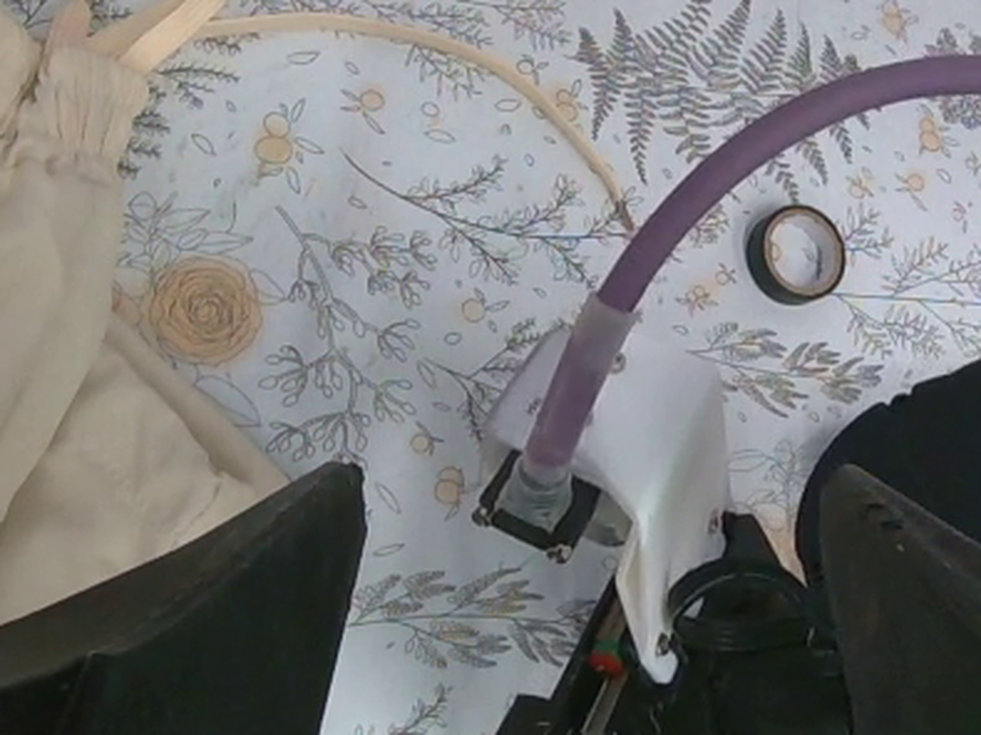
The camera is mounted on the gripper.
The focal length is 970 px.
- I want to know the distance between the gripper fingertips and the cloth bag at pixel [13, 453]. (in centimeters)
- 22.0 cm
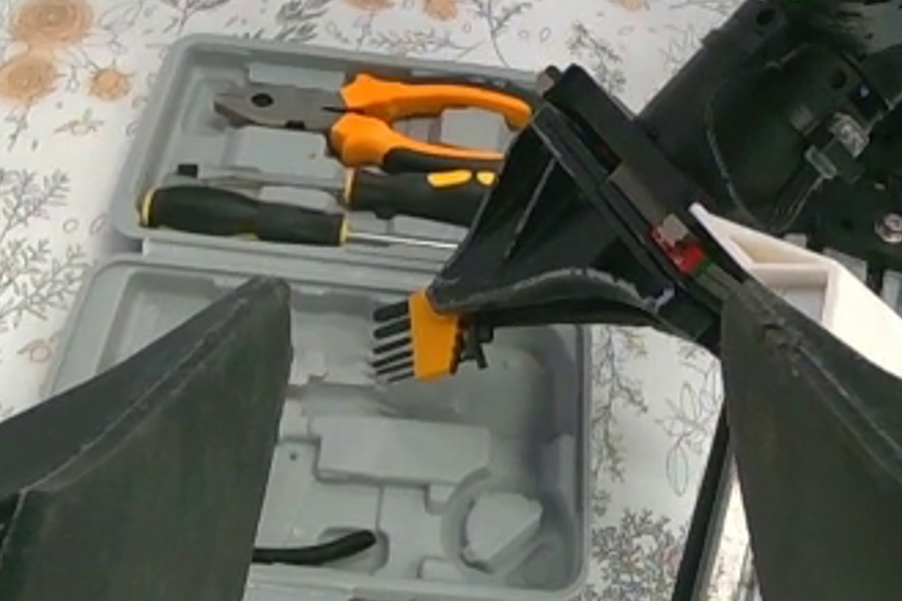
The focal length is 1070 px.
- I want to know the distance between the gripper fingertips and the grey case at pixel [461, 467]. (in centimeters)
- 26.1 cm
